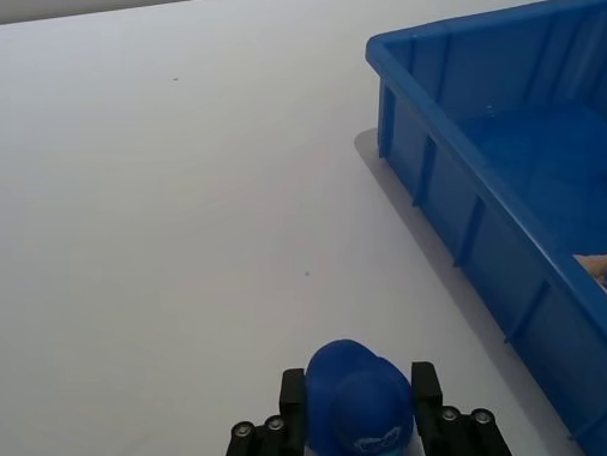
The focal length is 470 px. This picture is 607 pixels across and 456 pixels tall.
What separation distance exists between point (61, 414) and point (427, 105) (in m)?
0.193

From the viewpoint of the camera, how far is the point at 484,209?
18.8cm

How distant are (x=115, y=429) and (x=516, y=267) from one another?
6.53 inches

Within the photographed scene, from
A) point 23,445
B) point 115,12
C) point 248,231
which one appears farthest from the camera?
point 115,12

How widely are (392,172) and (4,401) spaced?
0.215 meters

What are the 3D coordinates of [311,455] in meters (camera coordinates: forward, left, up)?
(0.173, -0.003, -0.083)

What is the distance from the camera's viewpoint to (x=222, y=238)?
0.245 meters

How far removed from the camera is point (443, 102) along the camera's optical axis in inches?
10.81

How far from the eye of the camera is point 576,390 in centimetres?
16.8

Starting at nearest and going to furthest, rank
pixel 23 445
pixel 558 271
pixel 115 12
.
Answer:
pixel 558 271, pixel 23 445, pixel 115 12

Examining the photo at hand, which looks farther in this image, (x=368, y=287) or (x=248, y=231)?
(x=248, y=231)

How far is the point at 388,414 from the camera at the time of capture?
0.157 metres

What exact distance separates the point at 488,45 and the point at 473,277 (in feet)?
0.438

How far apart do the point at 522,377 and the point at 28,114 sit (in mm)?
321

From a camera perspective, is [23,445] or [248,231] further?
[248,231]

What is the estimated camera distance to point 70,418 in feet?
0.613

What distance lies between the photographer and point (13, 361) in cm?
20.1

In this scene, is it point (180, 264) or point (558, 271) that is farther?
point (180, 264)

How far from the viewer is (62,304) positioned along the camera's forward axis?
21.9 cm

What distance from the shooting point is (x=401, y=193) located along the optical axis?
0.266 meters

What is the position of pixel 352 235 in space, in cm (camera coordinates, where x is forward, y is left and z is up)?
(24.6, -2.6, -0.4)

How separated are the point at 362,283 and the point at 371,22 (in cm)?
26.5

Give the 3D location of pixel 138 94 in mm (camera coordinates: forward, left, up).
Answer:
(326, 111, 91)
